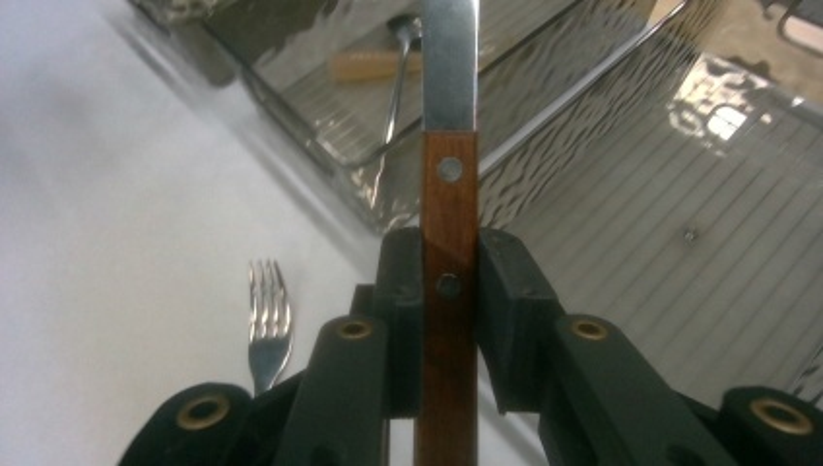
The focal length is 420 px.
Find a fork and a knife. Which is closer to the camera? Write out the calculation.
Fork: at (270, 323), depth ≈ 23.7 cm
Knife: at (447, 420), depth ≈ 8.6 cm
Depths: 8.6 < 23.7
Answer: knife
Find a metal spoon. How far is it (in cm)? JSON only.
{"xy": [404, 24], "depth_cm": 31.4}
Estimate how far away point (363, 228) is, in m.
0.258
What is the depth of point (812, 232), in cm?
22.9
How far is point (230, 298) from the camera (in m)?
0.247
